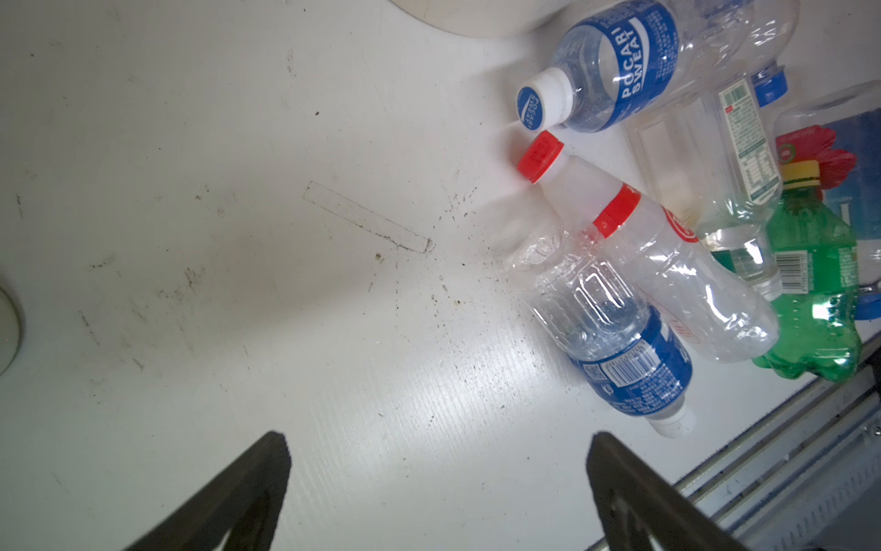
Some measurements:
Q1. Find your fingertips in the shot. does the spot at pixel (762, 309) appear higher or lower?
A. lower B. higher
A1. B

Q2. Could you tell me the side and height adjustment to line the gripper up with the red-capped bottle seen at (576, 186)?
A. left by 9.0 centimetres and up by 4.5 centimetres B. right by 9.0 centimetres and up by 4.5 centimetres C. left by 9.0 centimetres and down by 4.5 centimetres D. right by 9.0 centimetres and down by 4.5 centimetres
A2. B

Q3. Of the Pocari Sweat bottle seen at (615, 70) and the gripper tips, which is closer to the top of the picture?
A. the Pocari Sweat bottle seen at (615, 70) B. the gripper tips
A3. A

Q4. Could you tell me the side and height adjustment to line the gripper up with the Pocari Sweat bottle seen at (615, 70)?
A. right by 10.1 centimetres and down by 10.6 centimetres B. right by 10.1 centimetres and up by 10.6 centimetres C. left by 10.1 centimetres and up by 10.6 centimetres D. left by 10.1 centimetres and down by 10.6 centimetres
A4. B

